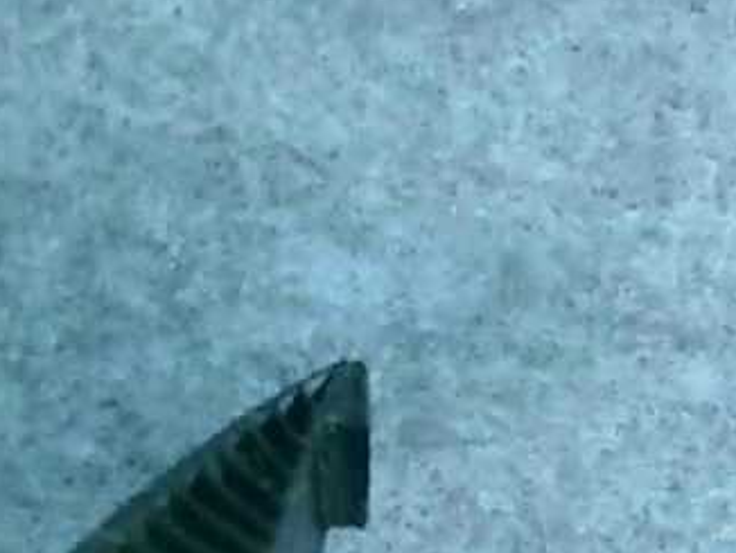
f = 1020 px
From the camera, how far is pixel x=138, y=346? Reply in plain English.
Roughly 142 millimeters from the viewpoint.

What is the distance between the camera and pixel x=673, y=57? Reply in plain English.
Close to 163 millimeters.

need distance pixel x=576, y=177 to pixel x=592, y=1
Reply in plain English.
Somewhere around 30 millimeters.

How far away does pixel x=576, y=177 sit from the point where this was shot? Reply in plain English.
157 millimeters from the camera.

